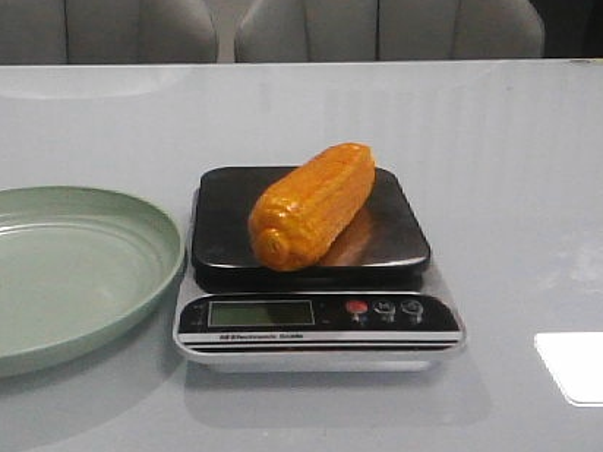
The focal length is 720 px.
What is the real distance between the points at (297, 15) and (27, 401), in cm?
94.1
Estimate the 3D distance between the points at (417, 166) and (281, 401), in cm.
32.9
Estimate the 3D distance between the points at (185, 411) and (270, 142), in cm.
38.6
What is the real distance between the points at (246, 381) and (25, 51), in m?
0.960
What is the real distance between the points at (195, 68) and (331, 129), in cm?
45.4
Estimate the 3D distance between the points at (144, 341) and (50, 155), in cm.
31.7
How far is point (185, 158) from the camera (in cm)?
65.8
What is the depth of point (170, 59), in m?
1.144
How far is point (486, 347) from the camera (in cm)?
39.3
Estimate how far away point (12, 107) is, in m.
0.798
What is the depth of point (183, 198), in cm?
58.0
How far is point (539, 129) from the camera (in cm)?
72.4
